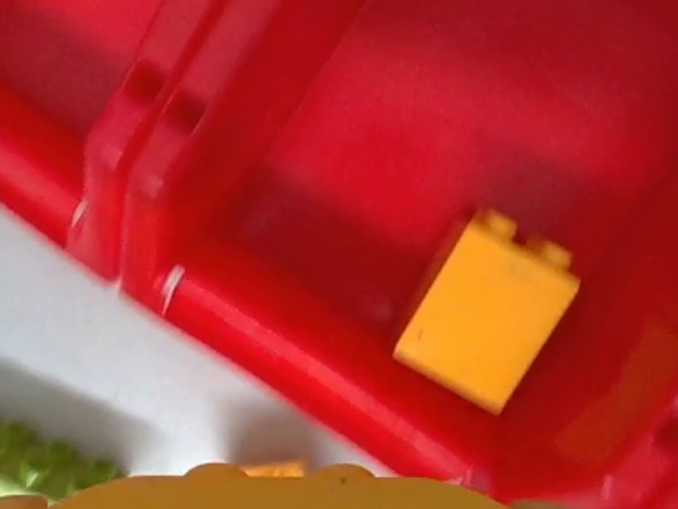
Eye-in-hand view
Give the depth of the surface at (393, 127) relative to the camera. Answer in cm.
20.8
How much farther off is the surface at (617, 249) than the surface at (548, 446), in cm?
3.9
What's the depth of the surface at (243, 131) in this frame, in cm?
17.1
